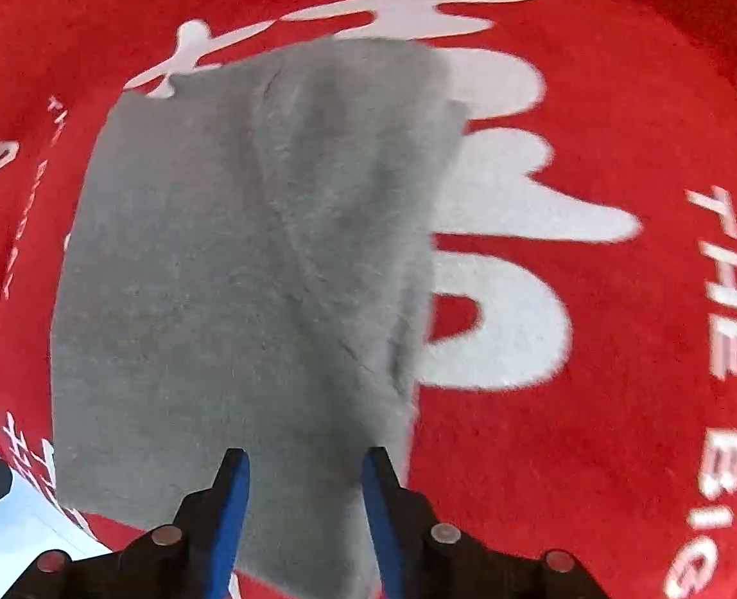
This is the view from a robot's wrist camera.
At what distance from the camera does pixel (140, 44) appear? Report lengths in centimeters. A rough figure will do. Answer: 31 centimeters.
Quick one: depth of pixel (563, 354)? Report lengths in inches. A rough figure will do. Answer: 6 inches.
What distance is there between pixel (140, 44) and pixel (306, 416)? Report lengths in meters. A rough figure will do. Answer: 0.41 meters.
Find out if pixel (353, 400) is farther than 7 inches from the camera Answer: No.
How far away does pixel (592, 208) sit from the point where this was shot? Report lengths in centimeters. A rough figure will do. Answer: 16 centimeters.
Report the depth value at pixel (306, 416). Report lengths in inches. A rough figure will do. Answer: 5 inches.
